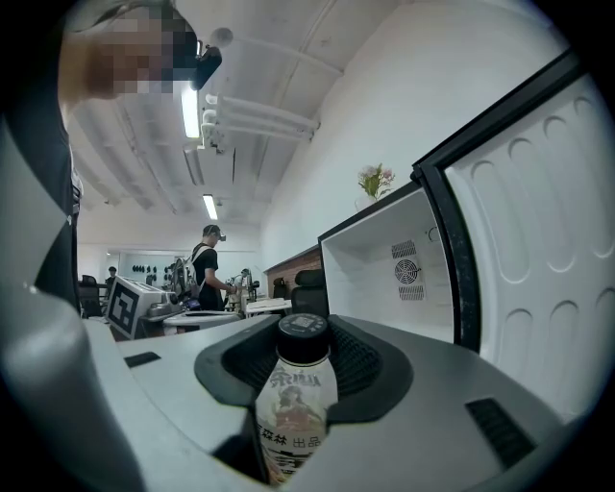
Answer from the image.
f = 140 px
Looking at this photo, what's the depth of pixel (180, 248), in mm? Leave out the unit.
3623
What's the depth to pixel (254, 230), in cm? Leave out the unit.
451.5
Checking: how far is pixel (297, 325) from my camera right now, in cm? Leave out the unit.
8.9
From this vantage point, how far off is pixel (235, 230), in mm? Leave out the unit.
4304
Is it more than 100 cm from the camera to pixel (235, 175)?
yes
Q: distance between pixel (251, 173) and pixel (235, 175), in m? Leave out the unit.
0.331
